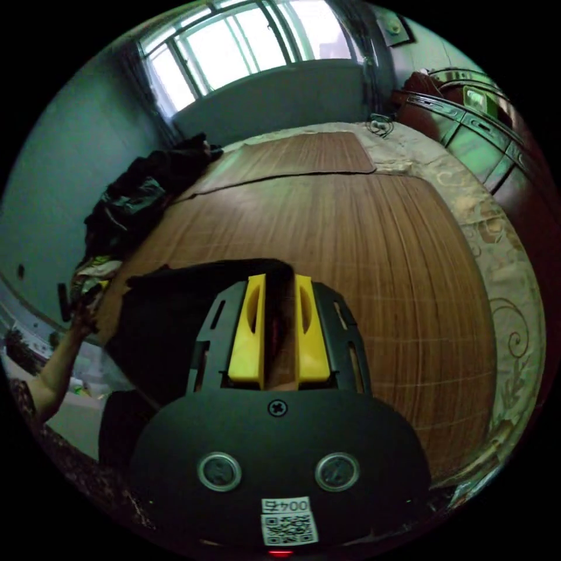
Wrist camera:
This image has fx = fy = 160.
**Question:** Depth of pixel x=301, y=168 minus depth of pixel x=364, y=274? A rough figure will do. Spell it out.
**Answer:** nine inches

**Question:** Depth of pixel x=253, y=210 minus depth of pixel x=355, y=208? A rough figure will do. Spell it out.
**Answer:** three inches

**Question:** Depth of pixel x=180, y=206 minus depth of pixel x=390, y=228? A rough figure will do. Spell it out.
**Answer:** thirteen inches

**Question:** If I'm looking through this camera, how far away is pixel x=152, y=391? A rough figure will do. Spell it out.
**Answer:** eight inches

**Question:** how far is it pixel x=180, y=206 to pixel x=355, y=208
A rough figure will do. Spell it out.
**Answer:** twenty-eight inches

**Question:** I need the actual distance from pixel x=152, y=391 to pixel x=253, y=210, not the on-screen one. A rough figure will do. Spell it out.
**Answer:** nineteen inches

